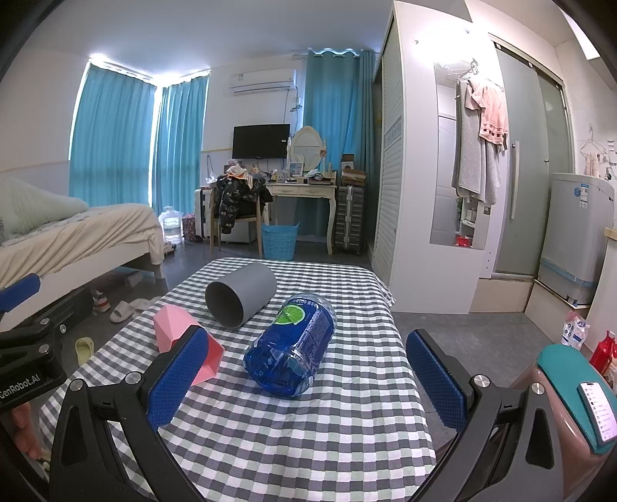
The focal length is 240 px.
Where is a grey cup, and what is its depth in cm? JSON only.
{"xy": [255, 279], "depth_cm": 33.5}
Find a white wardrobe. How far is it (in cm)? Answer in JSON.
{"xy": [429, 277], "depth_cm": 125.5}
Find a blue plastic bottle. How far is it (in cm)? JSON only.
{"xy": [284, 360], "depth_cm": 18.5}
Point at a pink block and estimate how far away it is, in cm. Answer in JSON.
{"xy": [172, 319], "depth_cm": 22.1}
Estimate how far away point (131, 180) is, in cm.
259.6
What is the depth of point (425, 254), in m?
1.217
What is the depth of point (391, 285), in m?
1.311
